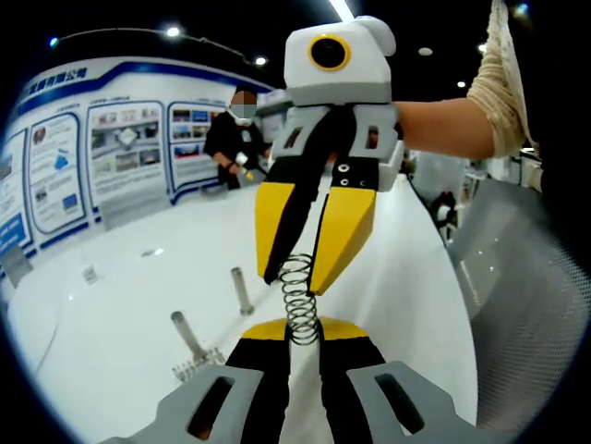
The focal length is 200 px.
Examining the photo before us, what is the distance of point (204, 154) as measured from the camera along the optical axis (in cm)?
217.2

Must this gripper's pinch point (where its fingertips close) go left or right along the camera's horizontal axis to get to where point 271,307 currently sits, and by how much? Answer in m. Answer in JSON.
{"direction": "left", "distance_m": 0.036}

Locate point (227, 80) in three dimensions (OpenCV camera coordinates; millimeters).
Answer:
(-1050, -2152, 2142)

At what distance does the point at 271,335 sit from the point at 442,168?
1.336m

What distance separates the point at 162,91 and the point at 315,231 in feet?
8.026

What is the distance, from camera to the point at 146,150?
1.492m

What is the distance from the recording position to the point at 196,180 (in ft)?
7.023

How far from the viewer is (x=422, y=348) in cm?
13.4

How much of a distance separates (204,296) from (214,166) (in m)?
2.494

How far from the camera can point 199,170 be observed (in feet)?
7.054

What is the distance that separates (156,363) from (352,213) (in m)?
0.223

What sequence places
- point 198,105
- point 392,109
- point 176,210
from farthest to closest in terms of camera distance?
1. point 198,105
2. point 176,210
3. point 392,109

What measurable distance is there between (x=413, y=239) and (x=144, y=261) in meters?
0.589

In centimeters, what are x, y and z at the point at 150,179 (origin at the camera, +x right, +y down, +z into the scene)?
(-159.0, -50.3, 162.0)

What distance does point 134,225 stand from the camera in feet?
2.101

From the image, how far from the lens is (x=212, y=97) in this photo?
6.712ft

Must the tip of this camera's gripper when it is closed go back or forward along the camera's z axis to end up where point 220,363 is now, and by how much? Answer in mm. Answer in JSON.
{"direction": "forward", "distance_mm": 23}

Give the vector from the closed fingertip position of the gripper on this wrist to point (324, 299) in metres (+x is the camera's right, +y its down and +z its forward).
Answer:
(0.028, 0.030, 0.112)

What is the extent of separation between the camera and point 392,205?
0.646 meters

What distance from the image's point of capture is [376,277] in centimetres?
26.0

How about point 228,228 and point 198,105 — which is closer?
point 228,228

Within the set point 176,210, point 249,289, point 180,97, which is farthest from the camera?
point 180,97

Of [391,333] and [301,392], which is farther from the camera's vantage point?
[391,333]

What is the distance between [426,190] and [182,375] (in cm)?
141.8

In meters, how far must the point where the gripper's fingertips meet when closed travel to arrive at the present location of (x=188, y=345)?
0.112

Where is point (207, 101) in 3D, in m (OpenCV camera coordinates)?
(-1.216, -1.660, 1.998)

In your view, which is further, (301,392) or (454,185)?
(454,185)
